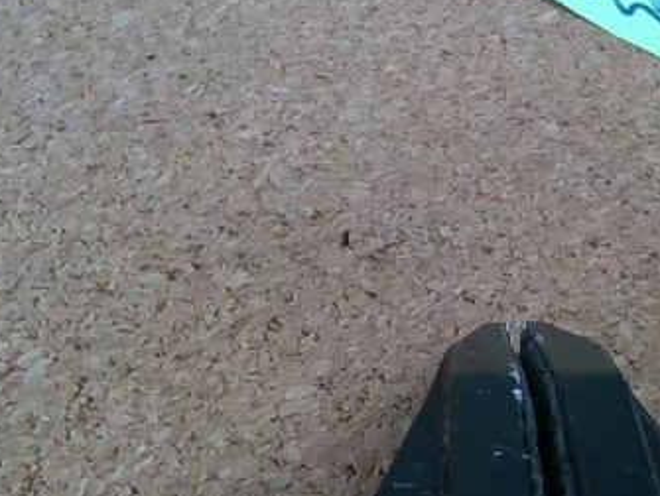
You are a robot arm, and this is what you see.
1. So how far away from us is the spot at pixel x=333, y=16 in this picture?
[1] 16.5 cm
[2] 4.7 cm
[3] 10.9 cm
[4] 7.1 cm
1
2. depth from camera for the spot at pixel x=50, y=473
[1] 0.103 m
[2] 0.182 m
1
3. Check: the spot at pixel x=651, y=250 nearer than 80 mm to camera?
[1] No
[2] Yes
1
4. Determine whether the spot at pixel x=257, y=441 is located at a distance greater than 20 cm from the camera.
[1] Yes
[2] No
2
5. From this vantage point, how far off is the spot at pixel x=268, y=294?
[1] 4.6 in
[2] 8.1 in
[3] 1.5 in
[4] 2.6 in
1
